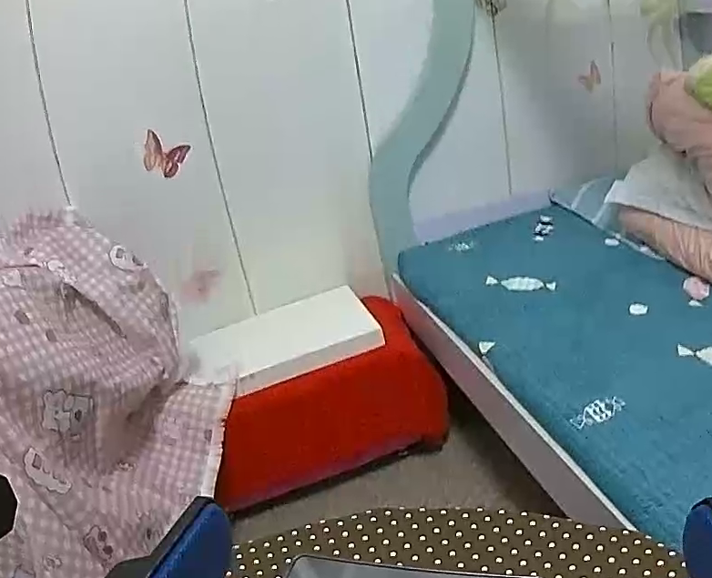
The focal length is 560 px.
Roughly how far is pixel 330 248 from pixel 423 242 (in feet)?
0.877

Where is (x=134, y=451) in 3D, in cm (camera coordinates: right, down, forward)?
(-49.2, 33.3, 111.9)

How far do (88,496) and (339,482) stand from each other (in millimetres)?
757

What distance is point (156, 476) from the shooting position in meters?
1.103

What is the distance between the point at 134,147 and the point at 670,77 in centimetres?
134.0

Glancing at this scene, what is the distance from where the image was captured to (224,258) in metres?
1.480

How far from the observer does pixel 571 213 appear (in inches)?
62.20

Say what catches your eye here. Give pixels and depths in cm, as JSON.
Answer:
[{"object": "white box", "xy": [293, 335], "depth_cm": 138.6}, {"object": "pink checked cloth", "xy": [29, 372], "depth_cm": 78.6}, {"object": "red stool", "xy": [328, 409], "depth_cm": 129.4}]

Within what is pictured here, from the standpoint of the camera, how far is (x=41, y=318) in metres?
0.897

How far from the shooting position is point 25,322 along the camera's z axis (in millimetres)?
839

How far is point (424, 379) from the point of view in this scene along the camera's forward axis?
1338 mm

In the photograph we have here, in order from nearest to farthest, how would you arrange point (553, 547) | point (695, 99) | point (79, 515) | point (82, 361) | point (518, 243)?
point (553, 547) < point (79, 515) < point (82, 361) < point (695, 99) < point (518, 243)

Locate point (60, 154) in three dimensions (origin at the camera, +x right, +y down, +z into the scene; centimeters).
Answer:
(-76.3, -35.2, 126.5)

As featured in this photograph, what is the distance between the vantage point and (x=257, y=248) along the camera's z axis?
1496mm

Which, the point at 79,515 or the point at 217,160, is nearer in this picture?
the point at 79,515

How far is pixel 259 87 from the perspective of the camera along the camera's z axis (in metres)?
1.350

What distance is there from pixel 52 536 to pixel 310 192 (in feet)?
3.437
